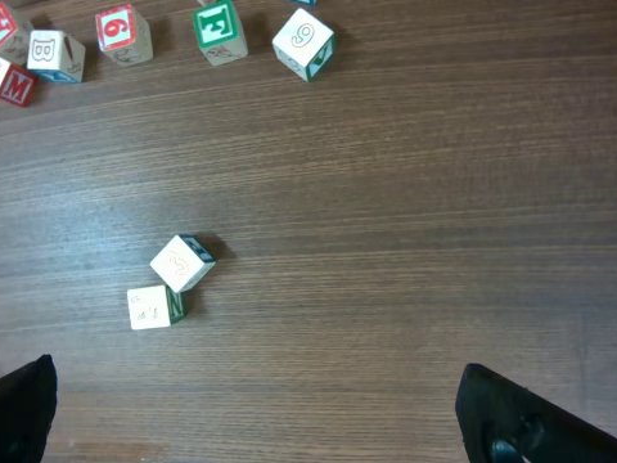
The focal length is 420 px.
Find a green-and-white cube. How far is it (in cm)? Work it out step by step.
Position in the image: (216, 21)
Edges: (198, 40), (241, 25)
Apparent size = sqrt((241 - 198)^2 + (40 - 25)^2) = 46 px
Actual size ≈ 3.2 cm
Distance from the camera = focal length * actual size / apparent size = 420 * 3.2 / 46 = 29.2 cm
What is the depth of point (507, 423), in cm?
7.7
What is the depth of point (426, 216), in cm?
29.1
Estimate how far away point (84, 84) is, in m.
0.345
